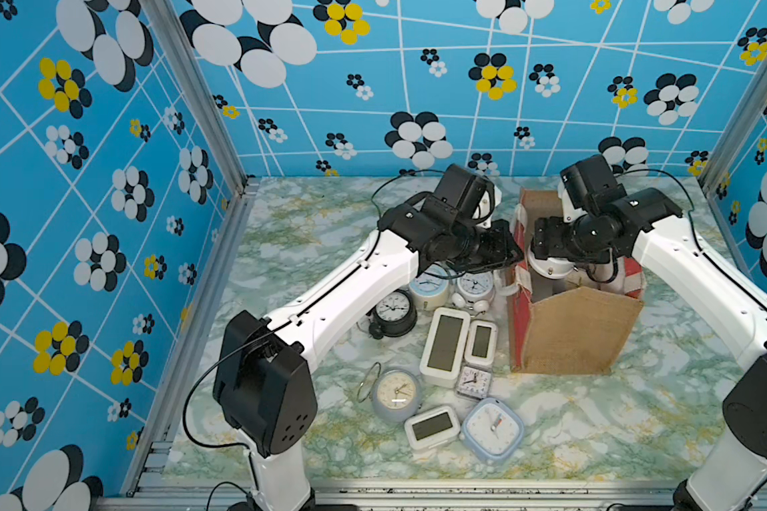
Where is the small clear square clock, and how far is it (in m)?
(472, 382), 0.881 m
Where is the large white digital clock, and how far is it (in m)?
(442, 360), 0.891 m
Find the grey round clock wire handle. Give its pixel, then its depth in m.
(394, 393), 0.847 m
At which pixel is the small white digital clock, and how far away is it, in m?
(480, 349), 0.916 m
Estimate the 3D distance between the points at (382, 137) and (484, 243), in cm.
56.5
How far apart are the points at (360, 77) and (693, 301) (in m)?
0.79
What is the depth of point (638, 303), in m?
0.73
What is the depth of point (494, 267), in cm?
73.5
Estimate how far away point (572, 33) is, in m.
0.98
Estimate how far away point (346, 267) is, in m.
0.54
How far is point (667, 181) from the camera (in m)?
1.23
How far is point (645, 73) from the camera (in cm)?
103.7
